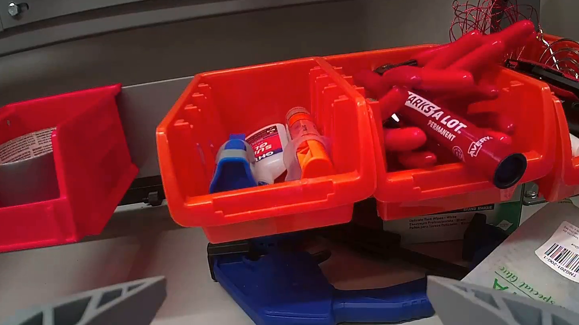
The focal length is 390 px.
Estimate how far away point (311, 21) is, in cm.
44.7
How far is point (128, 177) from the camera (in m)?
0.310
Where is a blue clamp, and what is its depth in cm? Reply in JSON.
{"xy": [283, 290], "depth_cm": 26.7}
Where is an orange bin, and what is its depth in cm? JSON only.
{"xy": [226, 103], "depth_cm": 31.9}
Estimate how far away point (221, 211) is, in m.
0.191
